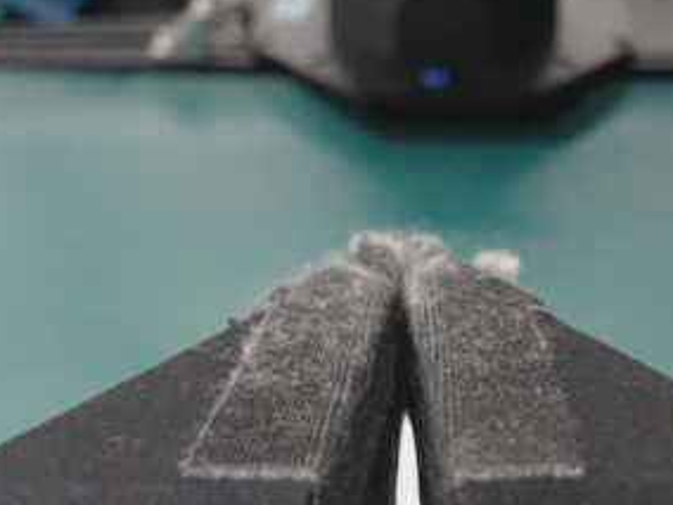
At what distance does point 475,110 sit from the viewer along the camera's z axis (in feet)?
2.48

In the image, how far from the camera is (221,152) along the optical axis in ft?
2.47

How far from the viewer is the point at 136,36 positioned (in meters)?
0.85

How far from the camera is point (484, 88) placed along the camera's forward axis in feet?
2.45

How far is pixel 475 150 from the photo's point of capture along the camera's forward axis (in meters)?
0.75

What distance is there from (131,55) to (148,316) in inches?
9.03

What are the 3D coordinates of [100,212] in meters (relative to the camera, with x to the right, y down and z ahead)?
(-0.107, -0.018, 0.707)

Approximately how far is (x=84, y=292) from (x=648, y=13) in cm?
38.5

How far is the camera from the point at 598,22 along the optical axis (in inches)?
32.14

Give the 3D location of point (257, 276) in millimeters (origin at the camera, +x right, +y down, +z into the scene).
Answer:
(-34, 10, 664)

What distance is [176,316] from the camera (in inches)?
25.17

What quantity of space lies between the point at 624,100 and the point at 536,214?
0.412 feet

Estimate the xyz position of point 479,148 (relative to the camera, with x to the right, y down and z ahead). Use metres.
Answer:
(0.070, -0.051, 0.755)

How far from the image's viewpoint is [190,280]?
2.168ft

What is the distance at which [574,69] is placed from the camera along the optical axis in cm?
77.2

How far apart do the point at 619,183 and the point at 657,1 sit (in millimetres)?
197
